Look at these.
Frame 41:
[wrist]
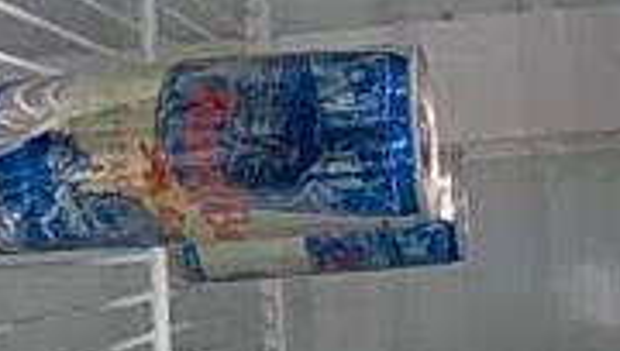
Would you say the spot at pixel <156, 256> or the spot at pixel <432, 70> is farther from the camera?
the spot at pixel <432, 70>
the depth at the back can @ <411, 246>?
0.323 m
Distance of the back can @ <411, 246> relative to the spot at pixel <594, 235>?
0.205 m
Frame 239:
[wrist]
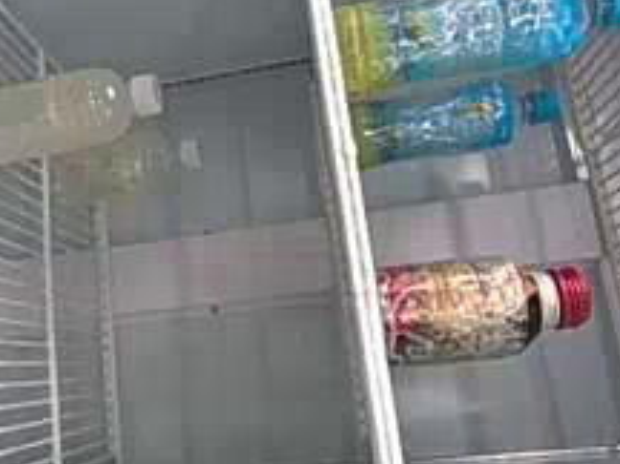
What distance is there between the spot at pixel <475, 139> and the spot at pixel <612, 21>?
0.166 m
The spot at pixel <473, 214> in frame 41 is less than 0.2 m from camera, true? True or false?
false
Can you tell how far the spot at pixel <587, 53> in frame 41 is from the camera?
0.459 m
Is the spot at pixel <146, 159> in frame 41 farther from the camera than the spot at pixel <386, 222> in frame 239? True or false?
false
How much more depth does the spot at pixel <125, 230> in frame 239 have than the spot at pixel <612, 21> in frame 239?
0.308 m
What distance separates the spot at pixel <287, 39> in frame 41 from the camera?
0.514 m
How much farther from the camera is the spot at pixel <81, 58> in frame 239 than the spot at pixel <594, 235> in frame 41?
0.193 m
